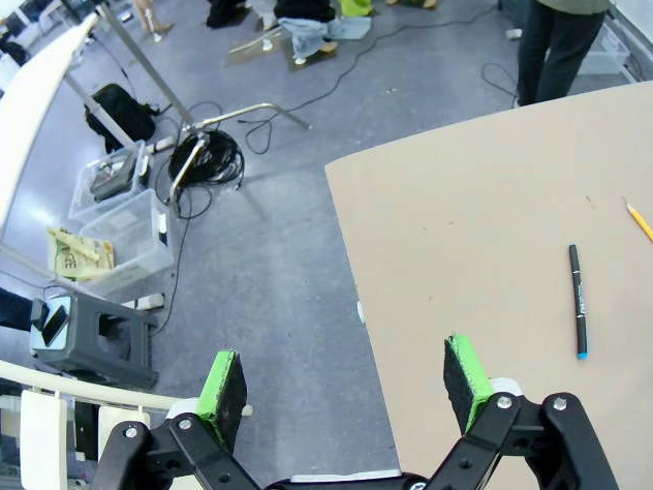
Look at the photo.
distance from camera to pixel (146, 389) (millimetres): 1403
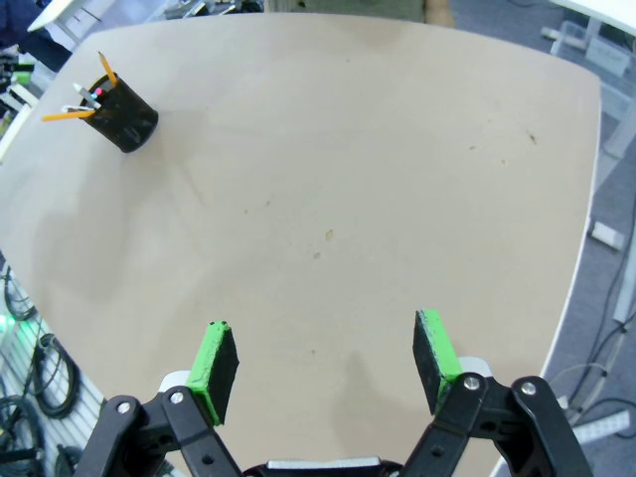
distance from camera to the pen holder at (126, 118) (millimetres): 428
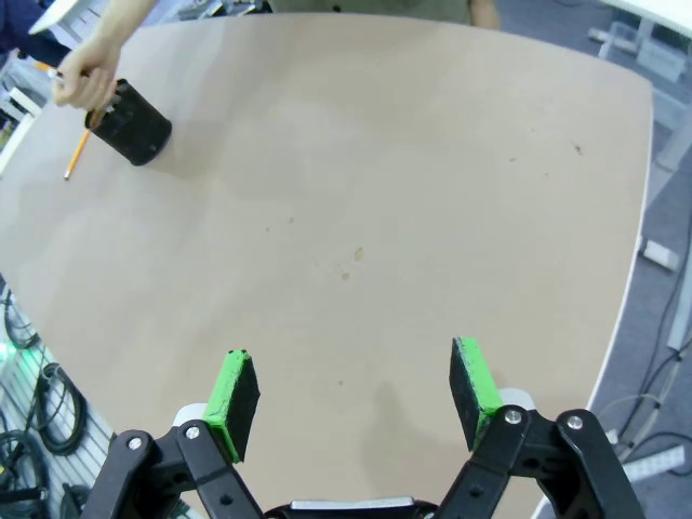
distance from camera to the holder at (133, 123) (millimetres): 420
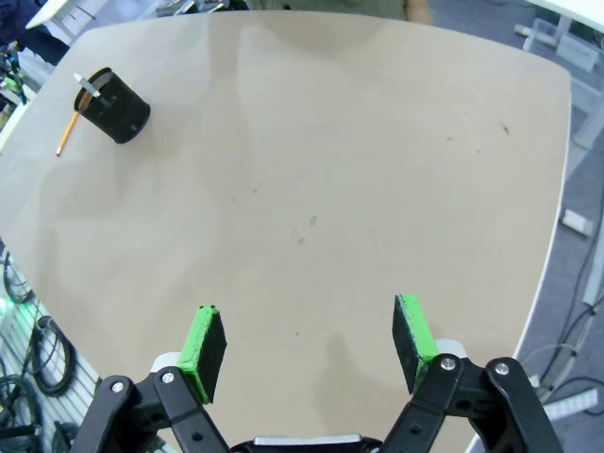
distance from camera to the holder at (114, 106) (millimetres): 414
